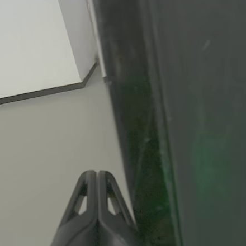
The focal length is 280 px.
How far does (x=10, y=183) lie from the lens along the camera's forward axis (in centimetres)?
92.0

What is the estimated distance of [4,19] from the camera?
59.89 inches

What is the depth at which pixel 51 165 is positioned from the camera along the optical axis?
974 mm

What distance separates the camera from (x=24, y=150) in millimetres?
1121

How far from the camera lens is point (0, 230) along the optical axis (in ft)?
2.353

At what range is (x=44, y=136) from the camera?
1.219 m

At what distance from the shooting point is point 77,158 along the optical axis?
0.983 meters

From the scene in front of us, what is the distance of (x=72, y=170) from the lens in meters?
0.918
